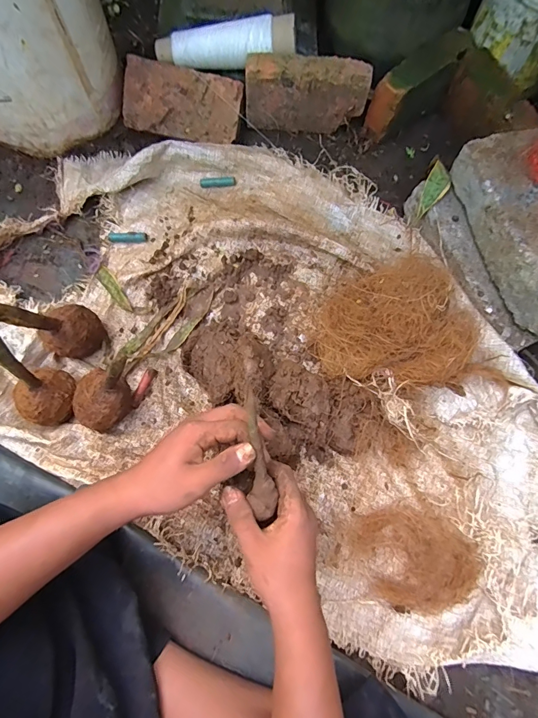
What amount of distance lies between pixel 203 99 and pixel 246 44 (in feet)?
0.341

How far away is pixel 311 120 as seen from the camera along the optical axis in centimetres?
67.7

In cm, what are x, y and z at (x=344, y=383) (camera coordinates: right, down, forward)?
(10.2, 3.3, 52.6)

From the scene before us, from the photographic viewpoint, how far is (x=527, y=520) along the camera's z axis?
0.521m

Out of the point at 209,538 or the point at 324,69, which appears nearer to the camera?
the point at 209,538

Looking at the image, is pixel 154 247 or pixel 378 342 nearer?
pixel 378 342

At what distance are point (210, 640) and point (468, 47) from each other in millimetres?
943

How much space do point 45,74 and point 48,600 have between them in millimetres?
666

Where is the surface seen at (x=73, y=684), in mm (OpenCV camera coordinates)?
(-171, 285, 343)

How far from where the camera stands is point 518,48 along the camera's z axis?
24.34 inches

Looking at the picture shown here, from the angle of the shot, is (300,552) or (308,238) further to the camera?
(308,238)

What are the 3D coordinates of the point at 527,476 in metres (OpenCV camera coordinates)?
(0.355, 0.161, 0.539)

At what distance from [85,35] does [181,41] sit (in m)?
0.146

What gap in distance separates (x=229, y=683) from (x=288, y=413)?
289mm

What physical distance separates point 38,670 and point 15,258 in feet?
1.811

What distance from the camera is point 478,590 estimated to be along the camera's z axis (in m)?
0.488

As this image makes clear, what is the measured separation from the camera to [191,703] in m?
0.383

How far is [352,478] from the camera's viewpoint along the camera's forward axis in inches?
21.00

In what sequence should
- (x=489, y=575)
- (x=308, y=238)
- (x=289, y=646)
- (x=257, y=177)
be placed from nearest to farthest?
1. (x=289, y=646)
2. (x=489, y=575)
3. (x=308, y=238)
4. (x=257, y=177)

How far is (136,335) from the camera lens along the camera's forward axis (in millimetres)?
582

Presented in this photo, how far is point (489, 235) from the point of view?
0.543m

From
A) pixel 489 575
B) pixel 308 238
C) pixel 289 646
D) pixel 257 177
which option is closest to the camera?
pixel 289 646

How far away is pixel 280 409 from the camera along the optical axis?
0.493 m
